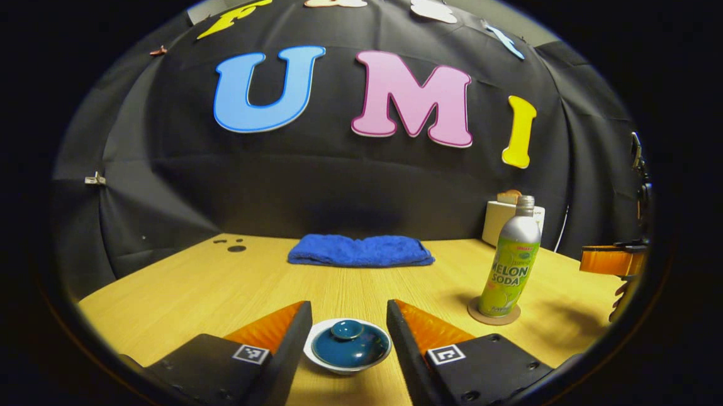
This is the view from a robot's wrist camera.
closer one? the folded blue towel seen at (x=359, y=250) / point (x=443, y=184) Answer: folded blue towel seen at (x=359, y=250)
Could you estimate how far point (x=331, y=246) is from the camera? Use cm. Roughly is fine. Number only. Answer: 48
Tell me the distance from the camera to the table seen at (x=212, y=296). Use cm. Roughly is fine. Number only. Answer: 22
dist the table seen at (x=212, y=296) to point (x=212, y=320)? Use cm. Roughly is fine. Number only. Answer: 7
